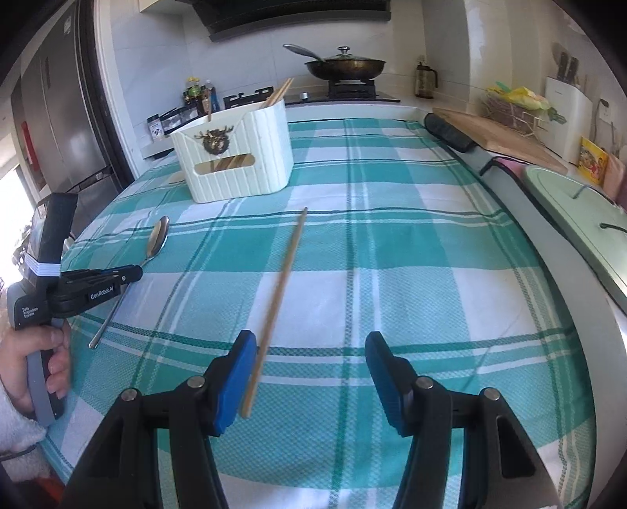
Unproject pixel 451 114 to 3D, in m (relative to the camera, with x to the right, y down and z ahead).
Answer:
(0.329, -0.363, 0.397)

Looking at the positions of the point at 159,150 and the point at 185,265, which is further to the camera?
the point at 159,150

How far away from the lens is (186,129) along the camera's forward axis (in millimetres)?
251

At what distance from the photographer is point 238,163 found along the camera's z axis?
0.29m

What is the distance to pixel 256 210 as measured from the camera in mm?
299

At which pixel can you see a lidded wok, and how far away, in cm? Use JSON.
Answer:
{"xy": [345, 67], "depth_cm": 61.0}

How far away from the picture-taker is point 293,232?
0.26 m

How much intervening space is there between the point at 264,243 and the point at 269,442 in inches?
7.44

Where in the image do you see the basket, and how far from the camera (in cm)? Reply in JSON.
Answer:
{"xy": [239, 157], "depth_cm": 28.6}

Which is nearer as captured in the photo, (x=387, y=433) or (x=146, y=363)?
(x=387, y=433)

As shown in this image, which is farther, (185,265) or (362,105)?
(362,105)

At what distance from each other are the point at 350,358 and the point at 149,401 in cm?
12.6

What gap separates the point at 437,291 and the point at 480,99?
83.9cm

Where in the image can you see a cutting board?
(502, 133)

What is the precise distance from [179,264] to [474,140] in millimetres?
470

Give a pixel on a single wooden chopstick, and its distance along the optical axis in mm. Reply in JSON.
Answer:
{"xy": [276, 297], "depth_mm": 199}

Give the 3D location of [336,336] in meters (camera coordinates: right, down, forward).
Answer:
(0.019, 0.047, 0.168)

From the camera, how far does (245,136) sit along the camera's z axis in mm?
264

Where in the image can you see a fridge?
(59, 118)

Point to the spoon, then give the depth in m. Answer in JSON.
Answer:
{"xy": [157, 239], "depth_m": 0.266}

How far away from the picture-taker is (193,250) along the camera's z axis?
259mm

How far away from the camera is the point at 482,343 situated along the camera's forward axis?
142mm

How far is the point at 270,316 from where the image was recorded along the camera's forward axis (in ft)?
0.61
